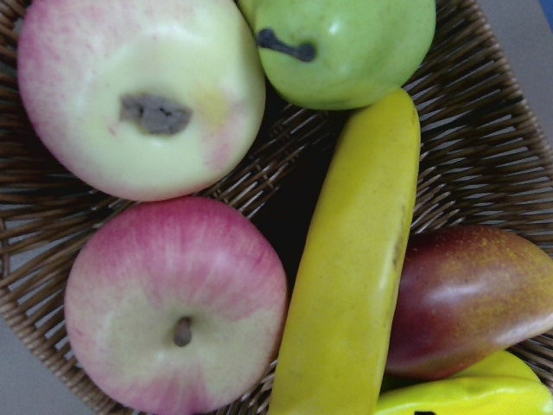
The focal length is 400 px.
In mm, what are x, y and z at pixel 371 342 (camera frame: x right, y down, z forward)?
(33, 47, 136)

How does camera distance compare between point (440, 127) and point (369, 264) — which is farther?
point (440, 127)

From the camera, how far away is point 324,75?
0.124m

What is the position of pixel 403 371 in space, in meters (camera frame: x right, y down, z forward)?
(0.055, 0.072, 0.175)

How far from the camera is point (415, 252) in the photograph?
0.581ft

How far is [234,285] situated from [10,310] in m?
0.093

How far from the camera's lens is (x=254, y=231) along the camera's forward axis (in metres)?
0.156

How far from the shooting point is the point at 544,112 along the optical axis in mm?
228

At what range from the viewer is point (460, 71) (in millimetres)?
182

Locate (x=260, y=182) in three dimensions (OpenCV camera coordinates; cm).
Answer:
(-0.8, -1.2, 20.4)

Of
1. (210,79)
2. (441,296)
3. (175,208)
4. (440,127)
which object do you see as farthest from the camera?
(440,127)

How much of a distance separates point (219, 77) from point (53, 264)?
11.6 centimetres

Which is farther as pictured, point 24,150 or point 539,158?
point 539,158

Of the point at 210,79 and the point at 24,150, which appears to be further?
the point at 24,150

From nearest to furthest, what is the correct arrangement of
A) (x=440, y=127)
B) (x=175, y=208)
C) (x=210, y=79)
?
(x=210, y=79) → (x=175, y=208) → (x=440, y=127)

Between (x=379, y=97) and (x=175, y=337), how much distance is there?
11.7 centimetres

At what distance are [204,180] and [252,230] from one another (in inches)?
1.19

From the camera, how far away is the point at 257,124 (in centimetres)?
14.1

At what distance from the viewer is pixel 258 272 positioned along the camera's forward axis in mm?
145

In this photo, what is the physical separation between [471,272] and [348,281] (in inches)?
2.56

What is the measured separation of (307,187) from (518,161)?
0.336 feet

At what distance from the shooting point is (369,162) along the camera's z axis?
15.4 centimetres

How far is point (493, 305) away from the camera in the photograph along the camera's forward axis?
16.7 cm
